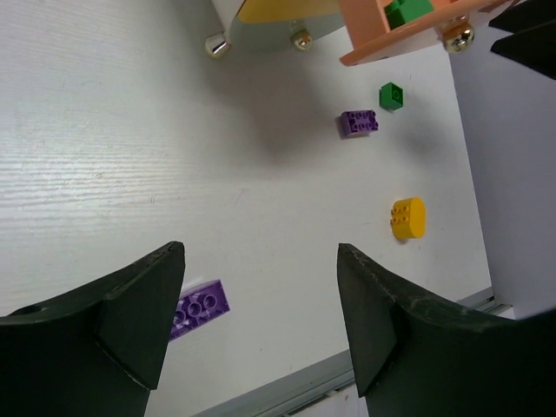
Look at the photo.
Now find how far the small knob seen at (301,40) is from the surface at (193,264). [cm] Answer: 26.7
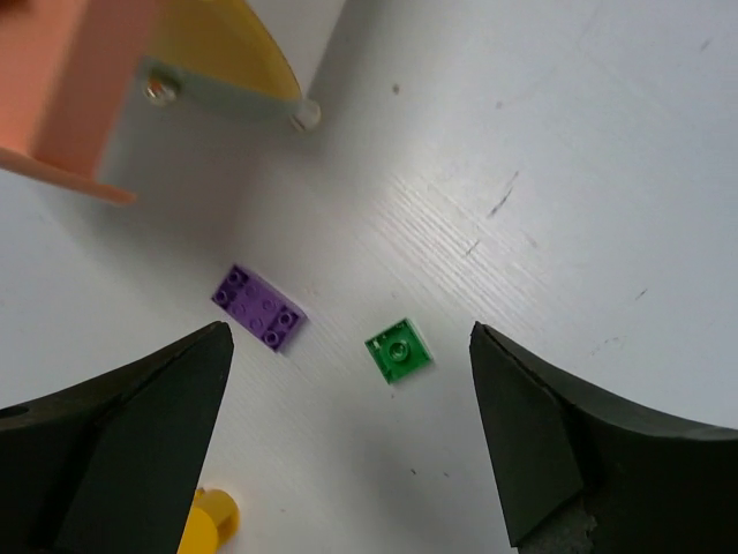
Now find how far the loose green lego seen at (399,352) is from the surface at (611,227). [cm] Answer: 16.1
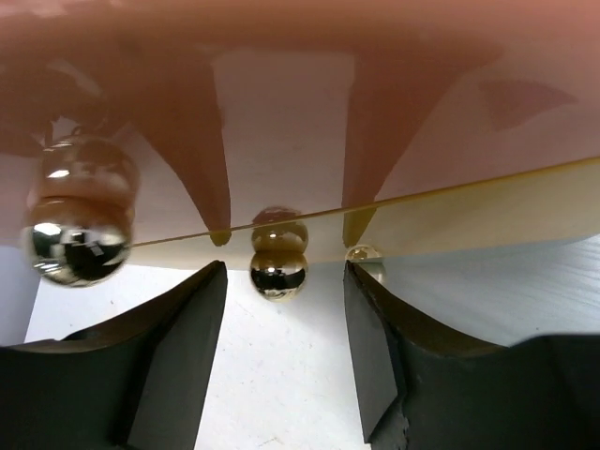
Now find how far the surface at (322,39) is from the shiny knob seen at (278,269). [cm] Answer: 9.1
